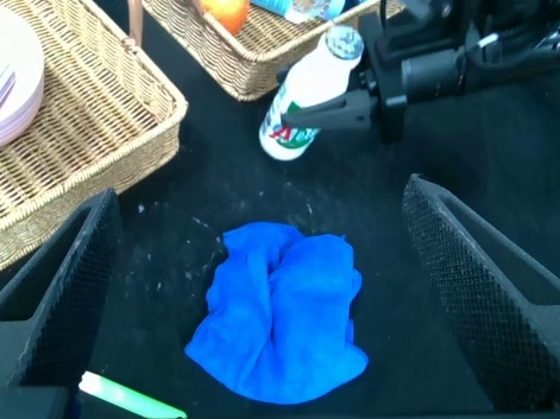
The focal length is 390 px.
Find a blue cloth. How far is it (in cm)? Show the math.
Pixel: (281, 311)
Edge pixels: (207, 298), (354, 330)
Span in pixels = √((354 - 207)² + (330 - 298)²) = 150 px
Actual span ≈ 12.9 cm
Distance from the camera = focal length × actual span / span in pixels = 390 × 12.9 / 150 = 33.5 cm
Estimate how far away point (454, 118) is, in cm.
52.5
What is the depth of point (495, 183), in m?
0.489
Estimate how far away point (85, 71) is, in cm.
42.2
